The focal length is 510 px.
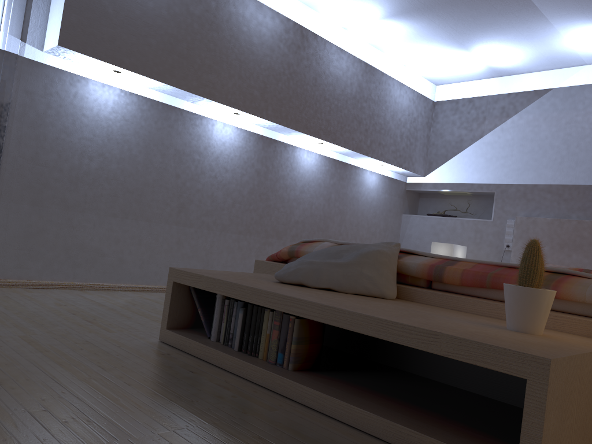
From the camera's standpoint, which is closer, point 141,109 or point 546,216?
point 141,109

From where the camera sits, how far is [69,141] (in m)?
3.11

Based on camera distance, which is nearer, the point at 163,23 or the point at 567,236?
the point at 163,23

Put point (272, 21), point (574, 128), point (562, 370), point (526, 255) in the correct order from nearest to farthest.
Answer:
point (562, 370) → point (526, 255) → point (272, 21) → point (574, 128)

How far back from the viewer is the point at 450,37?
4.35 meters

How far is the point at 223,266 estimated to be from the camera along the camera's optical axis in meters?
3.99

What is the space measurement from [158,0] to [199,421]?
278cm

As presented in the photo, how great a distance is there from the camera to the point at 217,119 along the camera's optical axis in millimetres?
3861

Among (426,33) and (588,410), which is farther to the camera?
(426,33)

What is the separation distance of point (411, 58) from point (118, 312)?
3679 millimetres

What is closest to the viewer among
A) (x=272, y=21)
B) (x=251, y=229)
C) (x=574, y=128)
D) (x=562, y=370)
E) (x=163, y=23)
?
(x=562, y=370)

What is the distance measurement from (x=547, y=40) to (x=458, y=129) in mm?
1331

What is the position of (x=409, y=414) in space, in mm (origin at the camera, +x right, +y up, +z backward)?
(304, -518, -1378)

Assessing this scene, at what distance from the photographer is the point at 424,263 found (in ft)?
6.98

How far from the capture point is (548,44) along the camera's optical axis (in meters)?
4.23

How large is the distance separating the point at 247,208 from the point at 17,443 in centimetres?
315

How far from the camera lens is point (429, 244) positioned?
5404mm

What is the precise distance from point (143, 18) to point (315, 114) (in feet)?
5.30

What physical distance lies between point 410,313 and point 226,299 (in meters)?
0.73

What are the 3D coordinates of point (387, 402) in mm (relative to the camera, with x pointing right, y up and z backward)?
(261, -516, -1469)

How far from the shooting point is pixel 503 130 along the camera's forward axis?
500 cm

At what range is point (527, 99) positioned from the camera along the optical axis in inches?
192

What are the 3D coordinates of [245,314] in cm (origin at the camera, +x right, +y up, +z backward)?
(-18, -34, -186)
